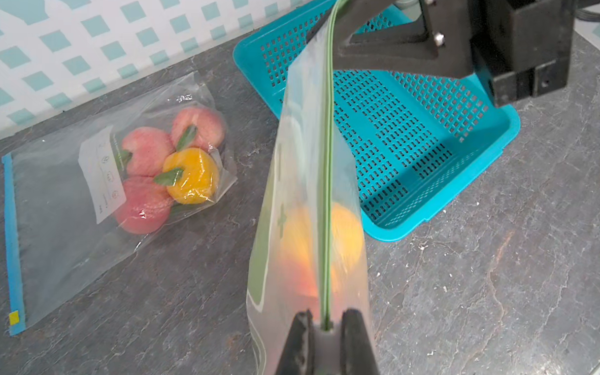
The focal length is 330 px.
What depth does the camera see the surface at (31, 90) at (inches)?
Looks like 22.6 inches.
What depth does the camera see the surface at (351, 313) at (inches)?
Looks like 3.7 inches.
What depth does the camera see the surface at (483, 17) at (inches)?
Looks like 5.1 inches.
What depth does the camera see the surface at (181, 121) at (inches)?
Looks like 19.2 inches.
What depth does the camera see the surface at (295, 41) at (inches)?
Looks like 20.5 inches.
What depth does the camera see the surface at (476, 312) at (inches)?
Looks like 16.8 inches.
